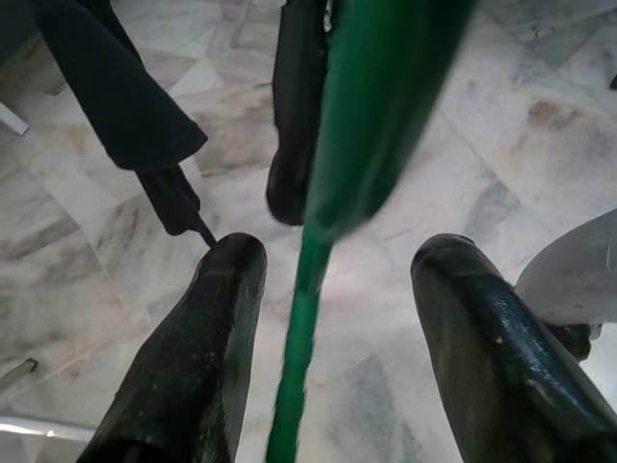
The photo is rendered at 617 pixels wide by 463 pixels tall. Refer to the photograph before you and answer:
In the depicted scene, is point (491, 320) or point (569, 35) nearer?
point (491, 320)

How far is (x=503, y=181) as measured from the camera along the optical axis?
2.922 ft

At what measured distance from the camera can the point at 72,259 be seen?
3.279ft

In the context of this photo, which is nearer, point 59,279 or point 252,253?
point 252,253

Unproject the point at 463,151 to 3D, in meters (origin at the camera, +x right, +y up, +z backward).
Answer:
(0.373, 0.197, -0.938)

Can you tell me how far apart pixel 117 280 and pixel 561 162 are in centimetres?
109.2

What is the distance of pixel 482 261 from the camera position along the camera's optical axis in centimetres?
8.2

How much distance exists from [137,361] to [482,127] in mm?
1044

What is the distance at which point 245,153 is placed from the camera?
1041mm

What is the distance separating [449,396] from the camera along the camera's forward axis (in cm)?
7.7

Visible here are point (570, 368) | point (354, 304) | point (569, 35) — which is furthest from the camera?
point (569, 35)

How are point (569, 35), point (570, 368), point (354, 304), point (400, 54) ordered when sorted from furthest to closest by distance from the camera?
point (569, 35)
point (354, 304)
point (400, 54)
point (570, 368)

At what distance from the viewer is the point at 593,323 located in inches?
13.16

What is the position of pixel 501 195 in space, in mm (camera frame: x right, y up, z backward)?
(437, 86, -878)

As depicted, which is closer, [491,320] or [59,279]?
[491,320]

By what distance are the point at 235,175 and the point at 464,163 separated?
57.1cm

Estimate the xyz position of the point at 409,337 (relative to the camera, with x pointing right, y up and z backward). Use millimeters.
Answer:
(201, -209, -780)

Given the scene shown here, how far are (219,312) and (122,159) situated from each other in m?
0.453

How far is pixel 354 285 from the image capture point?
84.3 cm

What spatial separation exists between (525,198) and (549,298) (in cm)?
62.6

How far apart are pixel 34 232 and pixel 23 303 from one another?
203 millimetres

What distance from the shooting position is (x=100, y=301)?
93.4 centimetres

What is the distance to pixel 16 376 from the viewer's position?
0.818 m
